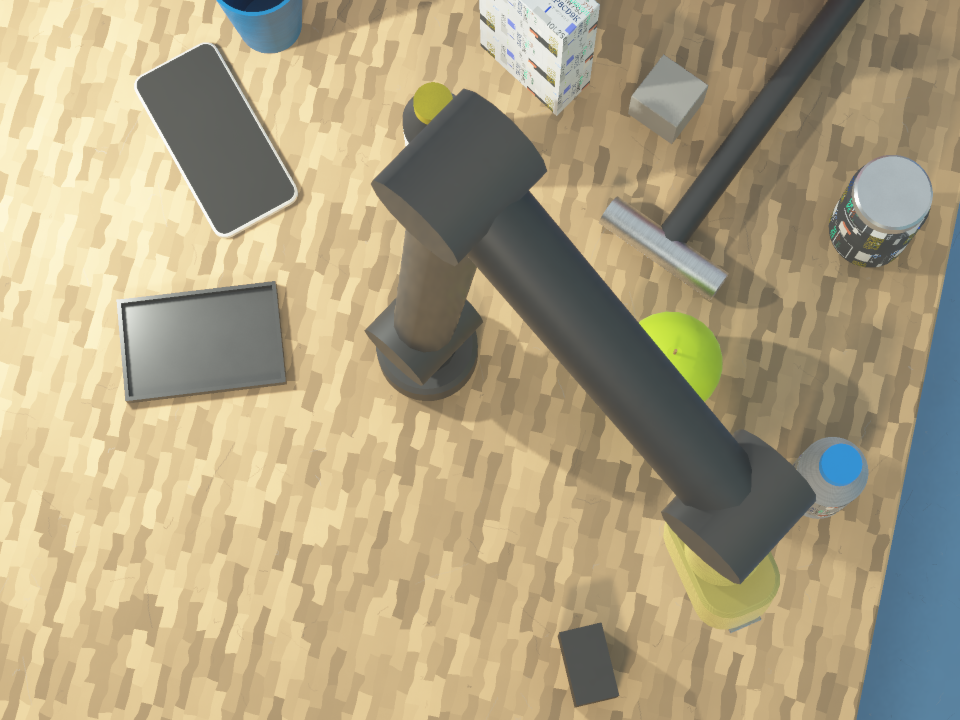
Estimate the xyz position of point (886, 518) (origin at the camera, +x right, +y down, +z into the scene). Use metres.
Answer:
(0.322, 0.126, 1.574)

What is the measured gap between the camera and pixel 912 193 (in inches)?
59.56

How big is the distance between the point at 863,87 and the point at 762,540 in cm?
62.8

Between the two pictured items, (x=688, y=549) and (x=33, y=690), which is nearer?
(x=688, y=549)

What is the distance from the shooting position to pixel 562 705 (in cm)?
154.7

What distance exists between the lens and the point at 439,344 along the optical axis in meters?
1.454

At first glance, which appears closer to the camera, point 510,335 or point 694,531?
point 694,531

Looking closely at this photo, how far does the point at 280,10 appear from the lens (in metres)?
1.552

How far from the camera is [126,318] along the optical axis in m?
1.610

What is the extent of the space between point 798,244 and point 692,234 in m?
0.089

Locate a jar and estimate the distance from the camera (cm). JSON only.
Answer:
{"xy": [880, 211], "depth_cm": 151.0}

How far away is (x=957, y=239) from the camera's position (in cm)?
224.0

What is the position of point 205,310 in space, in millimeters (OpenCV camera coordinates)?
(-223, -40, 1611)

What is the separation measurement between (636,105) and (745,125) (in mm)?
90

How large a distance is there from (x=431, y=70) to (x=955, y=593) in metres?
0.900

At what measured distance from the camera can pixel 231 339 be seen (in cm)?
160.6

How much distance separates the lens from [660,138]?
164.0 cm

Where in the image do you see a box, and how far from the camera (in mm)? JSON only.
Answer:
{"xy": [543, 44], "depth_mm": 1520}

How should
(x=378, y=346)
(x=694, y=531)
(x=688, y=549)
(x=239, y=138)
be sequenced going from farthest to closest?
(x=239, y=138) > (x=378, y=346) > (x=688, y=549) > (x=694, y=531)
